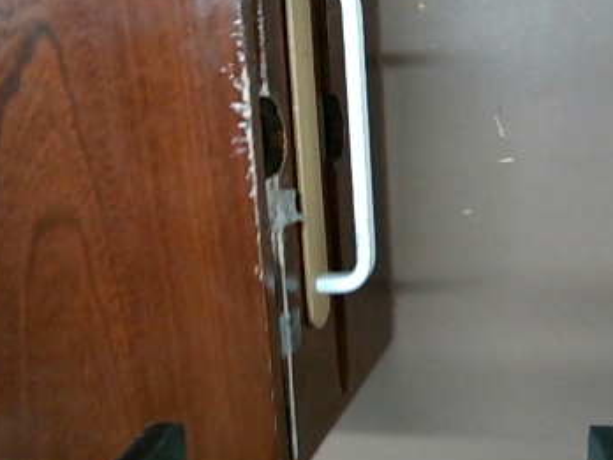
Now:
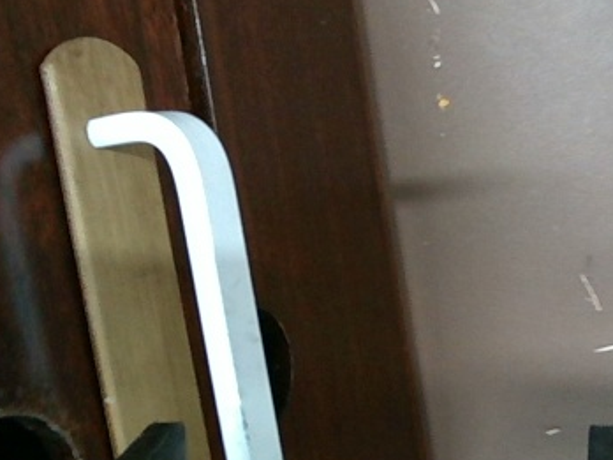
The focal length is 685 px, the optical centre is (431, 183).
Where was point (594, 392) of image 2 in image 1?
[494, 187]
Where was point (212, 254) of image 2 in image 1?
[357, 41]
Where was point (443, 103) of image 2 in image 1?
[421, 6]
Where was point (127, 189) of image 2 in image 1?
[302, 11]
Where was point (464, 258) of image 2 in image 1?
[424, 103]
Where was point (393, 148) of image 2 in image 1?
[385, 31]
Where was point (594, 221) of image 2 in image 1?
[505, 84]
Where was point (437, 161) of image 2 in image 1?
[413, 42]
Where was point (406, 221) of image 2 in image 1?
[388, 78]
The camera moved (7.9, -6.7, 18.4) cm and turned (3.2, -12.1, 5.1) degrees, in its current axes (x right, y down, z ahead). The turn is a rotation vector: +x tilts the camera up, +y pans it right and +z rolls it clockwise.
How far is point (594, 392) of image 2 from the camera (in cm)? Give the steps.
In image 1: (494, 187)
Lens distortion: small
With the camera's turn undone = (494, 187) rotated by (-3.2, 12.1, -5.1) degrees = (647, 214)
Disparity in y = 214 - 392 = -178 px
Pixels from centre = 214 - 183 = 31 px
Depth = (focal length * move down - pixels from centre * move ahead) / disparity = (685 * (-6.7) - 31 * 18.4) / (-178) = (-4589.5 - 570.4) / (-178) = -5159.9 / (-178) = 29.0 cm
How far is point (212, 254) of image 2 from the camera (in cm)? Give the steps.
In image 1: (357, 41)
Lens distortion: small
With the camera's turn undone = (357, 41) rotated by (-3.2, 12.1, -5.1) degrees = (492, 81)
Disparity in x = 492 - 212 = 280 px
Pixels from centre = 492 - 431 = 61 px
Depth = (focal length * move right - pixels from centre * move ahead) / disparity = (685 * 7.9 - 61 * 18.4) / 280 = (5411.5 - 1122.4) / 280 = 4289.1 / 280 = 15.3 cm
